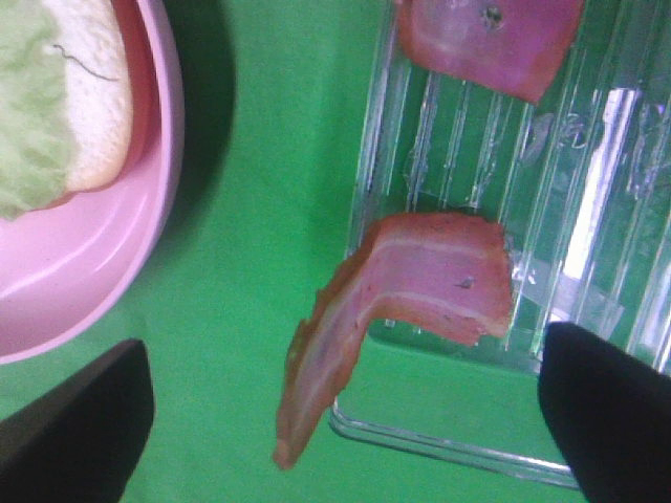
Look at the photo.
Query: If the picture were rotated 90 degrees to the right, would the bread slice at (89, 42) sit below or above the bacon at (506, 46)?
Result: above
Query: If the goal is to get the bacon at (506, 46) nearer the photo's vertical midline, should I tap its right or left side?
Result: right
Query: Scanning this image left to right, as in English, would you reach the bread slice at (89, 42) after or before the centre?
Result: before
